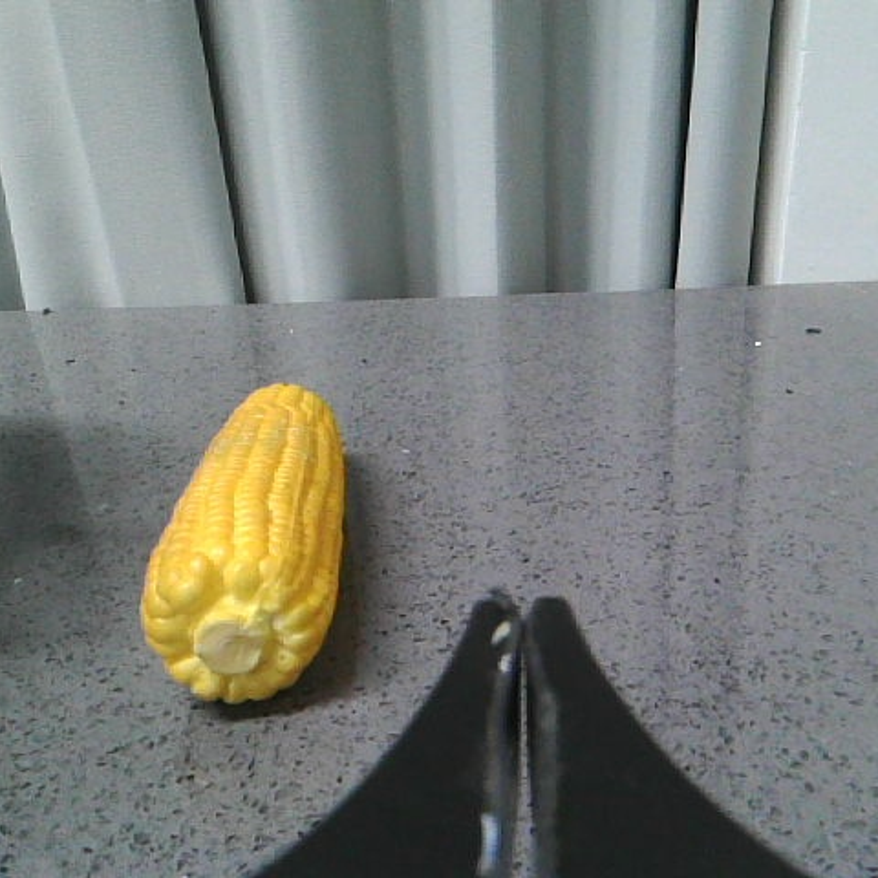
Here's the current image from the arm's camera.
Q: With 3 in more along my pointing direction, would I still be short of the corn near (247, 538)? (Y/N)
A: Y
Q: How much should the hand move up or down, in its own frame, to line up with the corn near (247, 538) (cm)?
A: Go 4 cm down.
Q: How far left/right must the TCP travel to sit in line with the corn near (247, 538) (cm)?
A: Probably 7 cm to the left.
